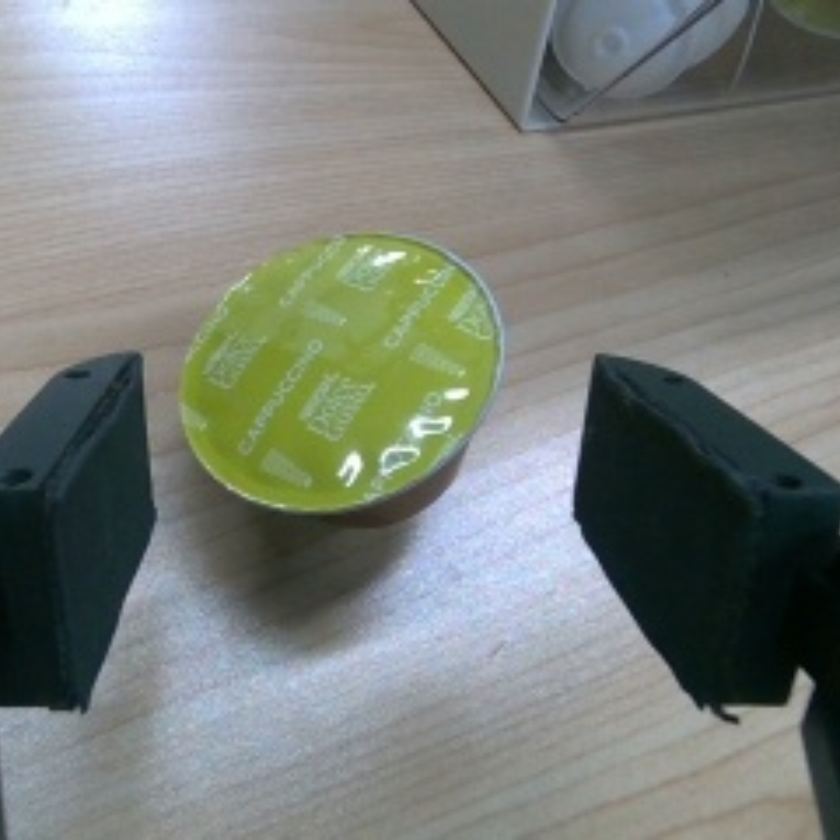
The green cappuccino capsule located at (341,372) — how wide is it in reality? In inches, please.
approximately 2.1 inches
